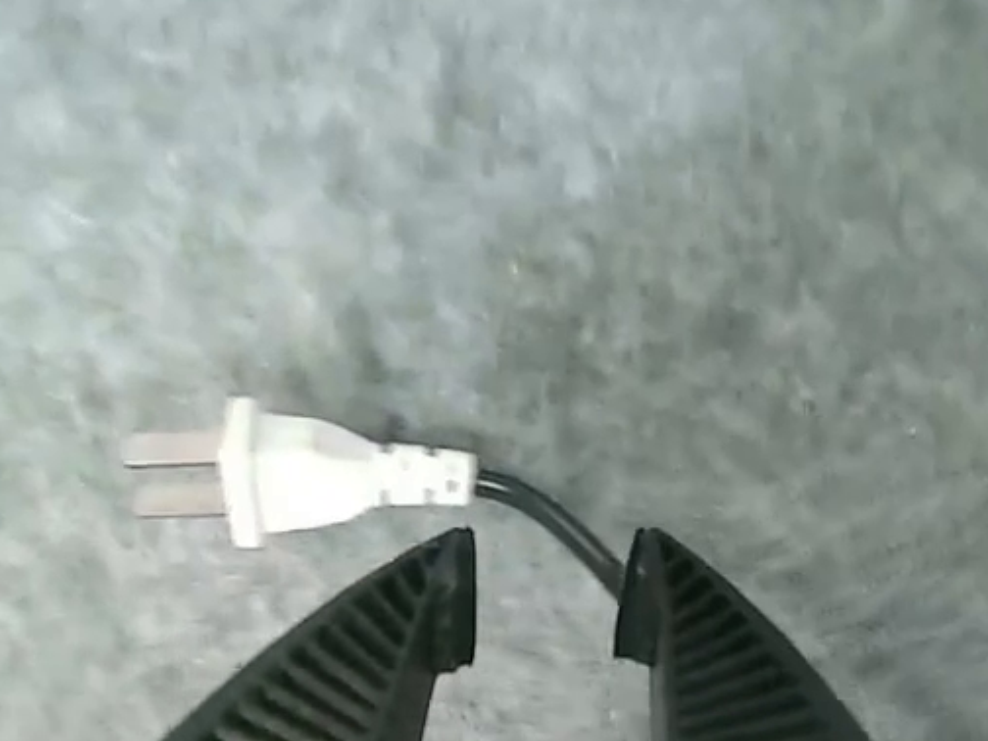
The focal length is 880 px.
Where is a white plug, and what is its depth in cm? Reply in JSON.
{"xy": [295, 471], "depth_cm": 14.0}
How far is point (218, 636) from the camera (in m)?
0.155
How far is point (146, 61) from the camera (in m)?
0.146
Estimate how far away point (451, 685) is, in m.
0.152
